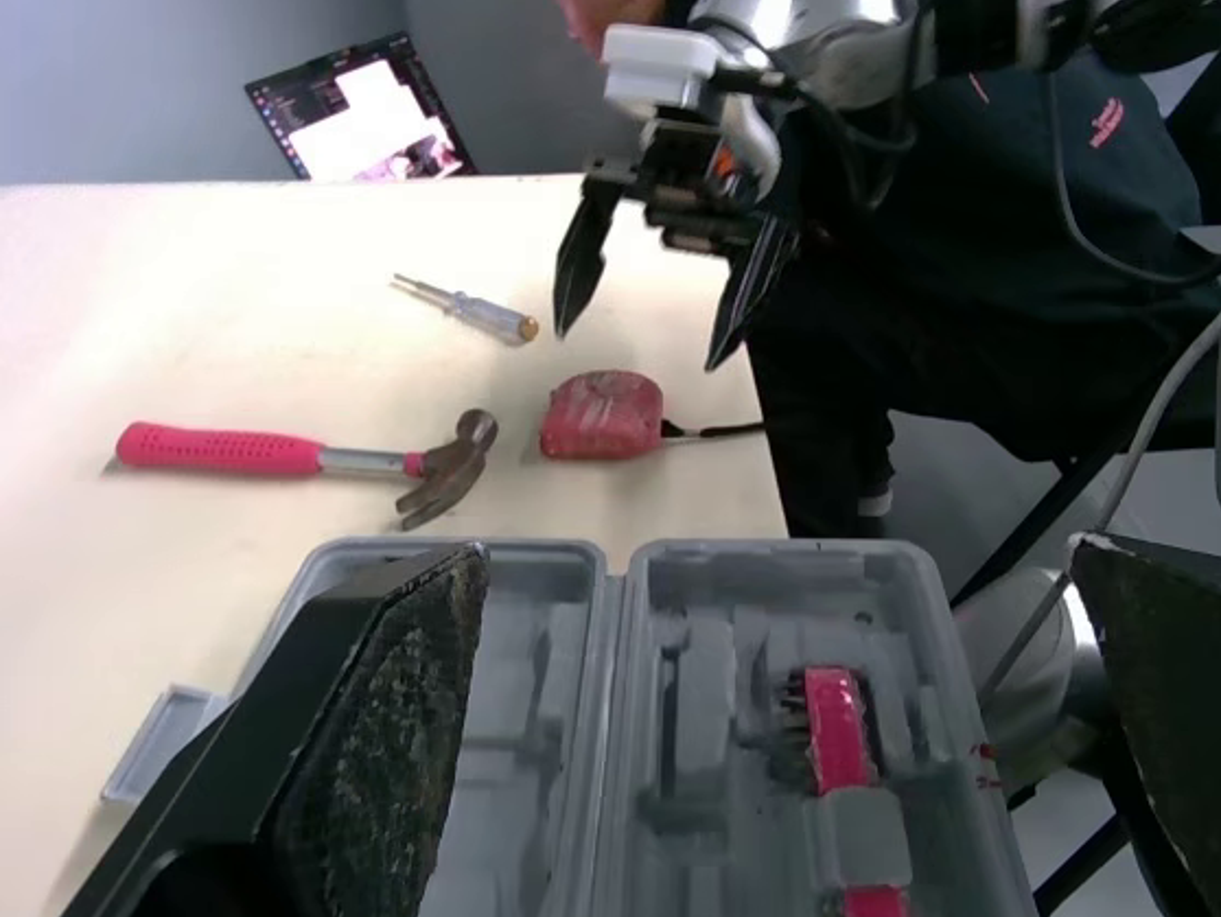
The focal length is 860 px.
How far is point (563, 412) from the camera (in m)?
0.41
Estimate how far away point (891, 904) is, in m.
0.23
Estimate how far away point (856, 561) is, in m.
0.33
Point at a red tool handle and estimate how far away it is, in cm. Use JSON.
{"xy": [147, 443], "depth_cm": 40.0}
